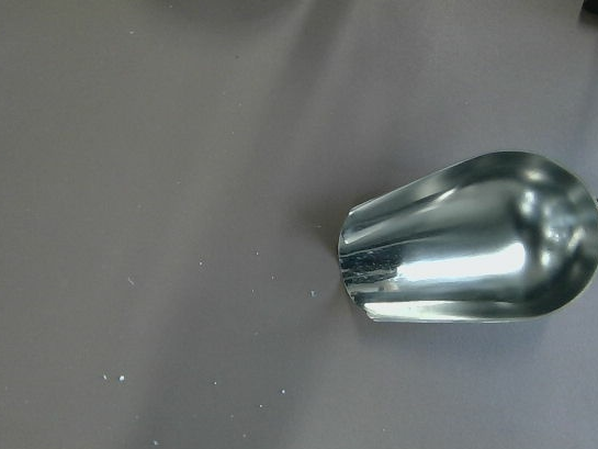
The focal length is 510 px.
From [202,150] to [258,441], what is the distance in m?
0.190

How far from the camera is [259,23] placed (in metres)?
0.355

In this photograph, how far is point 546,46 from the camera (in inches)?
13.46

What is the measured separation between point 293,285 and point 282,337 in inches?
1.30

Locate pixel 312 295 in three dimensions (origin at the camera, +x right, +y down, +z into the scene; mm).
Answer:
(8, 46, 327)

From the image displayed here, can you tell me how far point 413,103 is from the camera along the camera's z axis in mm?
341

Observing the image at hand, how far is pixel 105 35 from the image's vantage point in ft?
1.179

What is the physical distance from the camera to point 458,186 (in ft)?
0.988

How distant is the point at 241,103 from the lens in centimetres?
34.7

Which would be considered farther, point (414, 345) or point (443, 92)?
point (443, 92)

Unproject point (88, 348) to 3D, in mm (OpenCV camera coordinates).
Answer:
(-135, 79, 330)

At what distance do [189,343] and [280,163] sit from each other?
13.1 cm

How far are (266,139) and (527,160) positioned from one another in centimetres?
16.4

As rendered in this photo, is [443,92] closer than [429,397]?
No

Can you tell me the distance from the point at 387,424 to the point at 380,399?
15 mm

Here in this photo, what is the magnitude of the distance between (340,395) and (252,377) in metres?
0.056

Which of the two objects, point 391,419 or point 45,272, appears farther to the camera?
point 45,272

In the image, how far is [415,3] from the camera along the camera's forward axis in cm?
35.1

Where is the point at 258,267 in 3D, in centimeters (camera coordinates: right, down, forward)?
(-2.6, 2.8, 33.1)

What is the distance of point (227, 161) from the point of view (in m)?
0.342

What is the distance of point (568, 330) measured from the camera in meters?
0.316
